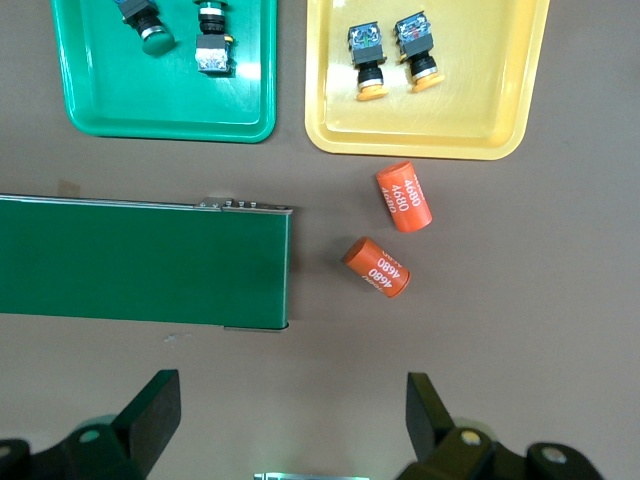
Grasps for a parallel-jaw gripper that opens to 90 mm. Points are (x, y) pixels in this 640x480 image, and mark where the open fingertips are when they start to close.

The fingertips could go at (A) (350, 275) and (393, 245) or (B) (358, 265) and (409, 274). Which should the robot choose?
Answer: A

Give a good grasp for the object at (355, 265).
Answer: [[361, 281], [392, 246]]

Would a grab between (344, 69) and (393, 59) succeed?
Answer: Yes

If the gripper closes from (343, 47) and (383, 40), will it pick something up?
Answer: Yes

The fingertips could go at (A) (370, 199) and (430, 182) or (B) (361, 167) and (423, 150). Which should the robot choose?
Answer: A

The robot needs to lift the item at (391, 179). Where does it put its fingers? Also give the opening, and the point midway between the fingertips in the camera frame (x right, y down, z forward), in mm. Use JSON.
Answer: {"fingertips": [[378, 206], [426, 185]], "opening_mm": 66, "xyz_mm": [103, -59, 502]}

